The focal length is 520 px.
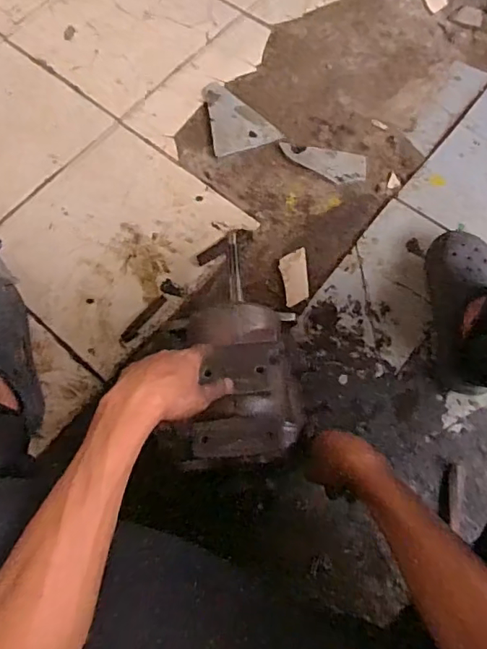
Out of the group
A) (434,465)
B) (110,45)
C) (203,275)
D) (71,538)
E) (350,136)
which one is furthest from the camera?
(110,45)

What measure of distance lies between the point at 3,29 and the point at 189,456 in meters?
1.138

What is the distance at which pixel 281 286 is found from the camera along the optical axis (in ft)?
3.048

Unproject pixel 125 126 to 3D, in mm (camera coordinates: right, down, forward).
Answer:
(-245, -413, 1082)

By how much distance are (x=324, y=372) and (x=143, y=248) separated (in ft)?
1.337

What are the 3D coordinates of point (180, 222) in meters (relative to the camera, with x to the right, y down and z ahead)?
(-0.118, -0.194, 0.990)

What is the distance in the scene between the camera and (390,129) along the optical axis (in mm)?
1040

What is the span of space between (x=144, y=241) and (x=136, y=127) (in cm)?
27.1

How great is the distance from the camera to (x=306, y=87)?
1098 millimetres

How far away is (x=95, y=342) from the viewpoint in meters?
0.929

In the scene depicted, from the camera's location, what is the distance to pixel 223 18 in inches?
46.28

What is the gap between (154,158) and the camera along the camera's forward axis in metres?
1.043

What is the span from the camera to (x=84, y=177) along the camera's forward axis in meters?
1.048

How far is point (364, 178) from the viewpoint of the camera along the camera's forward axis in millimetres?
990

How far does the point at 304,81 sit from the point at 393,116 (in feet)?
0.684

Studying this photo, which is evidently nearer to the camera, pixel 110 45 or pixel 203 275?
pixel 203 275

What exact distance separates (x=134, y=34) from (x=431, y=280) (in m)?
0.856

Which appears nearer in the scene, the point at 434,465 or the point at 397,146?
the point at 434,465

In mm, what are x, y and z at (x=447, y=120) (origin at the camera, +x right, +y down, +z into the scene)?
(412, -412, 1026)

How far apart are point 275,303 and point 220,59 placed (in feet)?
1.902

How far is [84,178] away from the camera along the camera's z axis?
41.21 inches

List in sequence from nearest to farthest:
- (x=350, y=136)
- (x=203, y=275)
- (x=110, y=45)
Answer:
(x=203, y=275) < (x=350, y=136) < (x=110, y=45)
